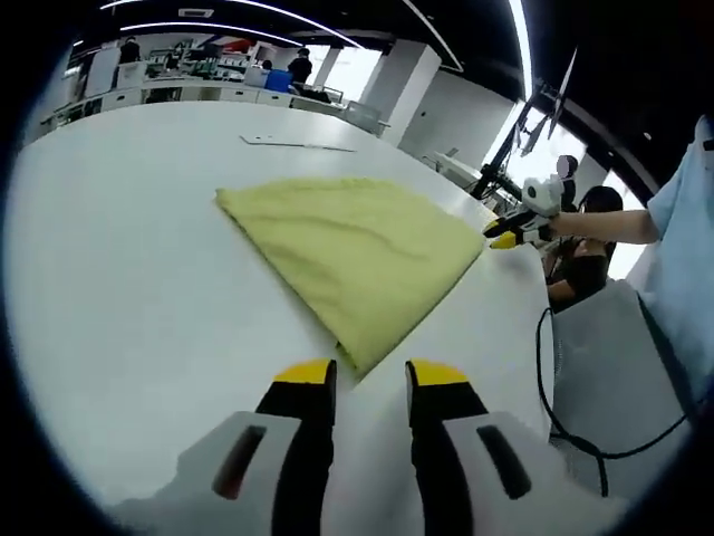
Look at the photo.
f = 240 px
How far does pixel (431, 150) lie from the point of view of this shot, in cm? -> About 455 centimeters
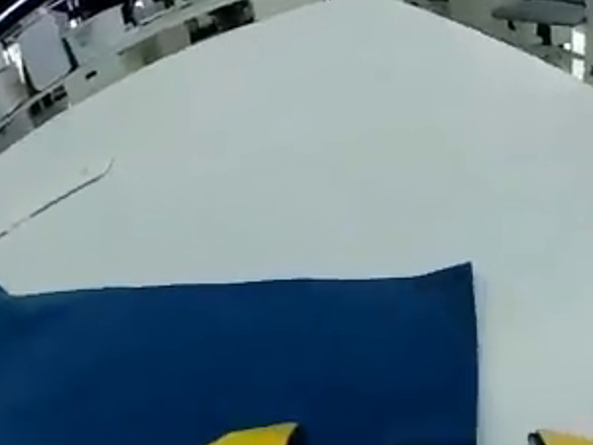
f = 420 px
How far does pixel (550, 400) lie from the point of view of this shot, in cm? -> About 12 centimeters
